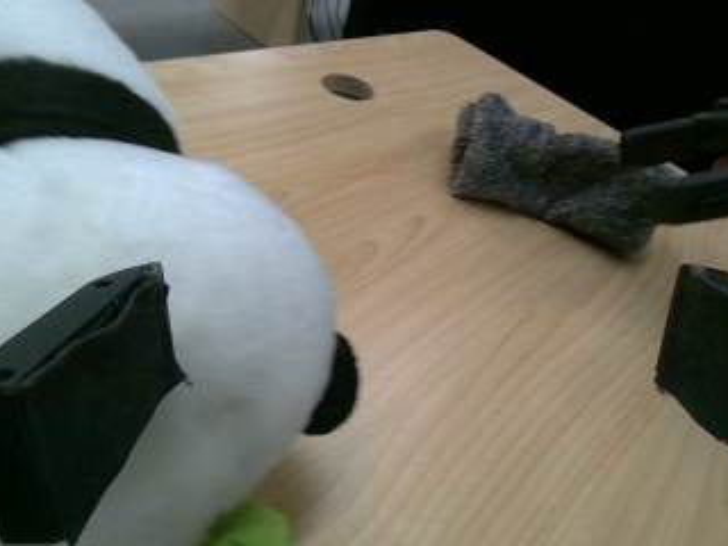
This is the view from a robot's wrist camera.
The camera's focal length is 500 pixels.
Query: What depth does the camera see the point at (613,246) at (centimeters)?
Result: Roughly 35.9cm.
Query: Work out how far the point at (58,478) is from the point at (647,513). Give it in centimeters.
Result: Roughly 24.7cm in a straight line.
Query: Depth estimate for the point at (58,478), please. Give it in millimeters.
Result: Depth: 59mm.
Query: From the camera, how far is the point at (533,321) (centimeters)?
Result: 29.1cm.
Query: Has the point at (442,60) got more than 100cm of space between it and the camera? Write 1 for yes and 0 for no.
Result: 0
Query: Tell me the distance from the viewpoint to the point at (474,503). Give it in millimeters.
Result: I'd estimate 205mm.
